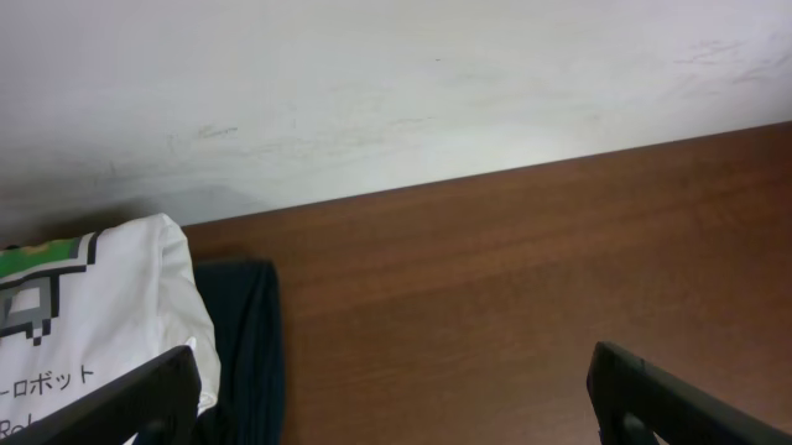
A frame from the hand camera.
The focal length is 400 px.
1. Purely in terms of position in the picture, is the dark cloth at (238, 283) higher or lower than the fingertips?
The dark cloth at (238, 283) is higher in the picture.
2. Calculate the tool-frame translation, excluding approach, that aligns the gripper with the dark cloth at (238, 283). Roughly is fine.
To center the dark cloth at (238, 283) on the tool axis, the gripper moves 17 cm left and 18 cm down.
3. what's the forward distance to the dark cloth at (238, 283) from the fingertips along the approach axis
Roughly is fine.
Approx. 29 cm.
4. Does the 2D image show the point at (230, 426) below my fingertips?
Yes.
